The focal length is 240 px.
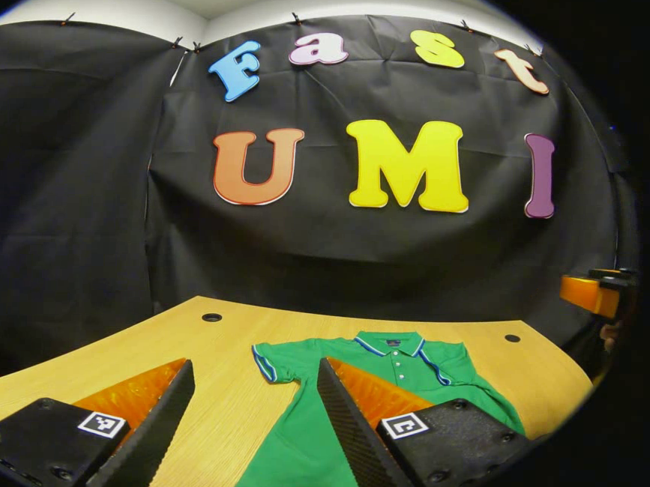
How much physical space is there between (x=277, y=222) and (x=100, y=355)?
0.612 meters

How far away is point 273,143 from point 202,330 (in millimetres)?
662

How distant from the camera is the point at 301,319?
1.977ft

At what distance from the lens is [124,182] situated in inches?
23.03

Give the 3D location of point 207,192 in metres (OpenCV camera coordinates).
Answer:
(-0.382, -0.200, 0.711)

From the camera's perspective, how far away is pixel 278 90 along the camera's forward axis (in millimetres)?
679

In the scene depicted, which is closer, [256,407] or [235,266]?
[256,407]

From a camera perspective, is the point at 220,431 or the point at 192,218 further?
the point at 192,218

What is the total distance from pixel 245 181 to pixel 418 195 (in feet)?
1.727

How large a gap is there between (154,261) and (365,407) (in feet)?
2.983

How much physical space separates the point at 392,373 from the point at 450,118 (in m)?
0.742

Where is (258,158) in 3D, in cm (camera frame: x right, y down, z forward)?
(-20.4, -31.7, 71.4)

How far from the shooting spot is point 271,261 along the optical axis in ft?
2.416

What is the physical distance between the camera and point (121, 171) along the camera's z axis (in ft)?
1.848

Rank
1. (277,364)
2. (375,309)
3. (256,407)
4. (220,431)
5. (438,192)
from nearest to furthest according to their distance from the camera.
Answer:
(220,431) < (256,407) < (277,364) < (438,192) < (375,309)

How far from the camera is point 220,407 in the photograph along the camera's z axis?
247 millimetres

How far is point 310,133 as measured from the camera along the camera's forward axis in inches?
27.48

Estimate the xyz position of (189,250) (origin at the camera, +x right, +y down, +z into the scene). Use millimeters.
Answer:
(-479, 26, 756)

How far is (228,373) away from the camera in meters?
0.334

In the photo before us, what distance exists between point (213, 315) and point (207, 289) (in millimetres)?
258

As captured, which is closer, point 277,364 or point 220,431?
point 220,431

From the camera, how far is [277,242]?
71.1 cm

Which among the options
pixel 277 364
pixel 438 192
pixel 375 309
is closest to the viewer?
pixel 277 364
